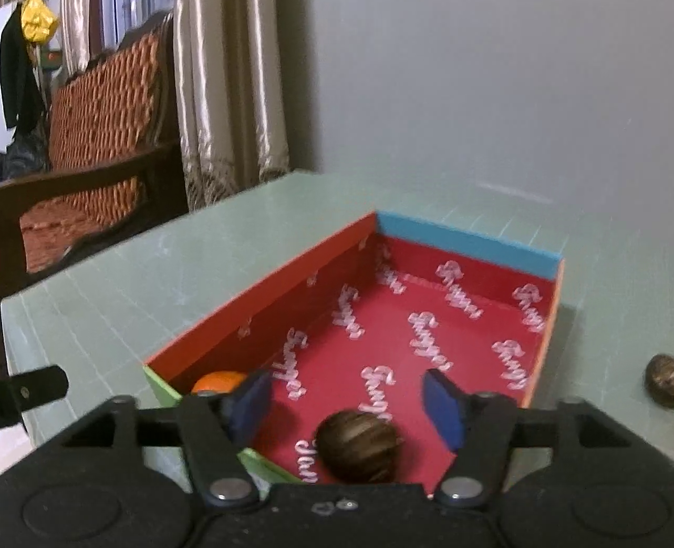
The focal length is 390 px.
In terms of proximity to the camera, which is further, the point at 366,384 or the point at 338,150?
the point at 338,150

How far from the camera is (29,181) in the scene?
496mm

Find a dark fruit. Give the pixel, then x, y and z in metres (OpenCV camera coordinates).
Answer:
(667, 387), at (0.212, 0.071, 0.175)

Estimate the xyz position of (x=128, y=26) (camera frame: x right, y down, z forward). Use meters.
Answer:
(-1.012, -1.199, 1.406)

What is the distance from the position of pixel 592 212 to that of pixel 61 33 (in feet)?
7.70

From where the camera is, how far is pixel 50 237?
0.85 m

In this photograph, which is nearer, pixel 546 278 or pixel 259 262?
pixel 546 278

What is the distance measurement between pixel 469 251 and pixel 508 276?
3.7cm

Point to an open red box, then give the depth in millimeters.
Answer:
(410, 326), 278 millimeters

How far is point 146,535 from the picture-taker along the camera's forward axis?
0.135ft

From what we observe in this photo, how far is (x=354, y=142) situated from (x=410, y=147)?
109mm

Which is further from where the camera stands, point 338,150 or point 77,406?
point 338,150

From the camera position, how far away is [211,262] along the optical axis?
377 mm

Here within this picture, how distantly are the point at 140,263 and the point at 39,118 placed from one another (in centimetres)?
199.2

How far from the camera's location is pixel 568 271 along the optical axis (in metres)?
0.34

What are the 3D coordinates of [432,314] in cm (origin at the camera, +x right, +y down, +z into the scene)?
(7.2, 3.1, 28.8)

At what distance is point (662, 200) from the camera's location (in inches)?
13.54

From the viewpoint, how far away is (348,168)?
0.67 m

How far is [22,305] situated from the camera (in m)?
0.32
